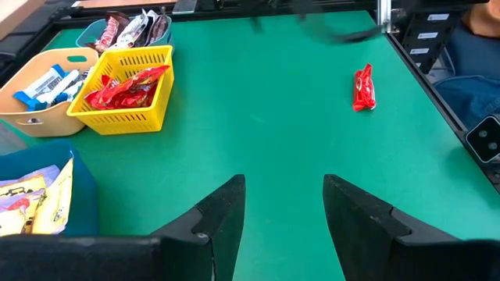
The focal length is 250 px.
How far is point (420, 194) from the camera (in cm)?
28.4
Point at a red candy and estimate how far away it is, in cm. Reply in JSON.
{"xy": [365, 101], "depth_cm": 36.4}
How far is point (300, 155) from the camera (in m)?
0.33
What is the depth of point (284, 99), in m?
0.40
